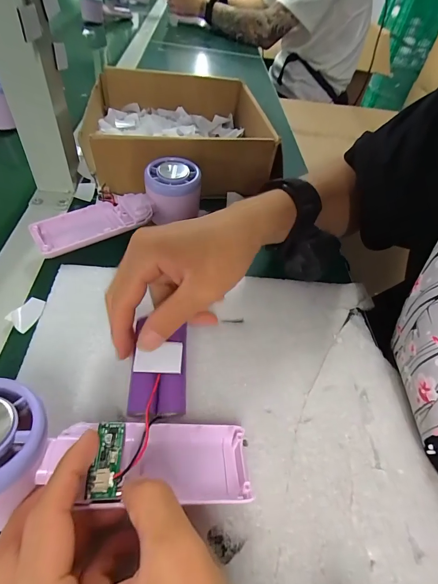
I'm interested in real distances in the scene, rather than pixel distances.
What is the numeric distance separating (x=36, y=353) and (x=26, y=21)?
0.828 feet

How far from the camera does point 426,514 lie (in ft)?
0.638

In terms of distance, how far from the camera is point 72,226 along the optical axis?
312 millimetres

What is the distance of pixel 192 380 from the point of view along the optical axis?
23.5cm

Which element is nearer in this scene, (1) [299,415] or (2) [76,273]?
(1) [299,415]

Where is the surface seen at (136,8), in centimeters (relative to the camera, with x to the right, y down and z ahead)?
(-28.7, -99.3, 111.5)

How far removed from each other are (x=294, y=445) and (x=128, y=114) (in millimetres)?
458

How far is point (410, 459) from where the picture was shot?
0.699 feet

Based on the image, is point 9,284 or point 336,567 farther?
point 9,284

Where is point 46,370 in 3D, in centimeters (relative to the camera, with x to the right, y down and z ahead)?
(-11.9, 5.4, 22.6)

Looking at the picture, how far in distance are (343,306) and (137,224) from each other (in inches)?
8.28

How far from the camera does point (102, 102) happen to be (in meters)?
0.440

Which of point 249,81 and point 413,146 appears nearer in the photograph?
point 413,146

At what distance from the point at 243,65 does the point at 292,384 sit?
33.95 inches

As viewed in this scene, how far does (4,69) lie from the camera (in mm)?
272

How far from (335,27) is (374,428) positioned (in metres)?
1.177

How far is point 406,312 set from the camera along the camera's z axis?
23.8 centimetres

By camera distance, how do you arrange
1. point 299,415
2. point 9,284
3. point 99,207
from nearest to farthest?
1. point 299,415
2. point 9,284
3. point 99,207

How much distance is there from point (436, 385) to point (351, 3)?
1.172 metres

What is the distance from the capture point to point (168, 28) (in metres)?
1.005

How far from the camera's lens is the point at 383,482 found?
20.2 centimetres

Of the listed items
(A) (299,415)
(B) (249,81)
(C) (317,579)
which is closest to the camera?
(C) (317,579)

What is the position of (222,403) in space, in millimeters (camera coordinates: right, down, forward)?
(3, 78, 228)
